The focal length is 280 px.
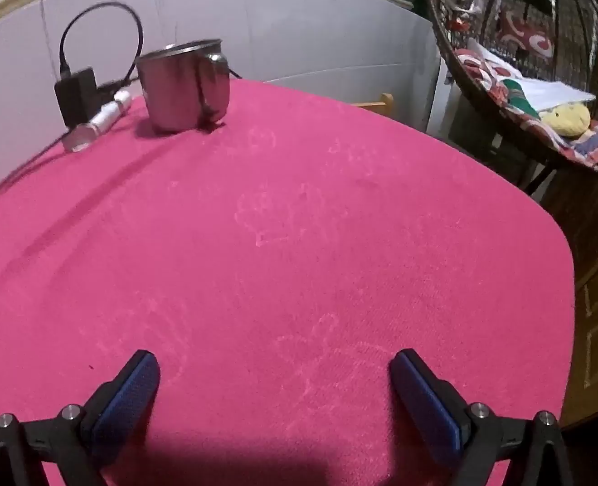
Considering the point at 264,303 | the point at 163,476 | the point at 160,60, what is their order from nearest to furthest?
the point at 163,476, the point at 264,303, the point at 160,60

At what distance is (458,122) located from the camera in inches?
60.47

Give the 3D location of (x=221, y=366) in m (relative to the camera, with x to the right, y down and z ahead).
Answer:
(-0.033, 0.053, 0.108)

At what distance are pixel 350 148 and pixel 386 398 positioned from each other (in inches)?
7.66

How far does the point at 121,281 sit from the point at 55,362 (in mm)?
62

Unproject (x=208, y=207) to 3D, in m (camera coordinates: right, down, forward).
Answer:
(-0.059, -0.024, 0.175)

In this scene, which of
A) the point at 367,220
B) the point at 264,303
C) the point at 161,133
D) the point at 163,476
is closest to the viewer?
the point at 163,476

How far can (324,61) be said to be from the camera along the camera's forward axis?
692mm

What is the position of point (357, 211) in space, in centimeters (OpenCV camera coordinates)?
(3.7, -2.1, 17.7)

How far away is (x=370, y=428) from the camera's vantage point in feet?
0.304

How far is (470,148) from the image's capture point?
153.1cm

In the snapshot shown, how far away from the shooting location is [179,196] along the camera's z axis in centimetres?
18.2

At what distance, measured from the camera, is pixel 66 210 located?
172 mm

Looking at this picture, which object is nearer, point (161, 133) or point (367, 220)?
point (367, 220)

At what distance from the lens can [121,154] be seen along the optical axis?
227 mm

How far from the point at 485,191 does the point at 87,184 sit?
0.354 m

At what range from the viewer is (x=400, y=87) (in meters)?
1.157

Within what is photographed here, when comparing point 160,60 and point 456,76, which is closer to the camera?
point 160,60

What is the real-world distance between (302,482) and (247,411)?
37 mm

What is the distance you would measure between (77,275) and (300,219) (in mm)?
146

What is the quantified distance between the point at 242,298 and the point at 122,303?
67mm

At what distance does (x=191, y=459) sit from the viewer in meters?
0.079

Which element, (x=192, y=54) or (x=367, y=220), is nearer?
(x=367, y=220)
